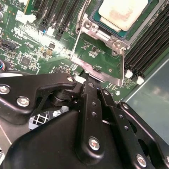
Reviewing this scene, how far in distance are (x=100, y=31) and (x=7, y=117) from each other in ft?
0.466

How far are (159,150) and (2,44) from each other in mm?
193

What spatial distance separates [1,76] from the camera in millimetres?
223

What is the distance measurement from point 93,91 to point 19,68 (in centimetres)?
13.0

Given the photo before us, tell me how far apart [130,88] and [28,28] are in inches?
6.70

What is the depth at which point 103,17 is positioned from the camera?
0.158 m

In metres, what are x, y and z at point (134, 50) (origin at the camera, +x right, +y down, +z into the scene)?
(0.066, -0.045, 0.186)

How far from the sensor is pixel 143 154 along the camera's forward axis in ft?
0.233

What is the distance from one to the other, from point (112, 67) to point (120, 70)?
13 mm

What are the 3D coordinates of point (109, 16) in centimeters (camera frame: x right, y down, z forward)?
(2.8, -7.6, 15.7)

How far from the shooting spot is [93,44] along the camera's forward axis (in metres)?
0.183

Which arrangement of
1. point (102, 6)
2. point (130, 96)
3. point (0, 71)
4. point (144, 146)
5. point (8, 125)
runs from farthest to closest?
point (130, 96), point (0, 71), point (102, 6), point (144, 146), point (8, 125)

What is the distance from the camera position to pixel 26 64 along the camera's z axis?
19.6 cm

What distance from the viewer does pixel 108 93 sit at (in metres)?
0.139

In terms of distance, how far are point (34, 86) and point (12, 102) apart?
0.068 feet

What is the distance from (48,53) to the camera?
0.185m

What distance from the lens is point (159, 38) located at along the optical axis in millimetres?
179

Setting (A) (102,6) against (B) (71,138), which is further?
(A) (102,6)

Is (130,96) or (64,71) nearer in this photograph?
(64,71)

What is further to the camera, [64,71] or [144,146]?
[64,71]

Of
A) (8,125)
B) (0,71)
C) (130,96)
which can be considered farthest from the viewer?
(130,96)

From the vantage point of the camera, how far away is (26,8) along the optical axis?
0.127 meters

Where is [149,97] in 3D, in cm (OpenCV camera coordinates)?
(8.8, 1.8, 19.0)
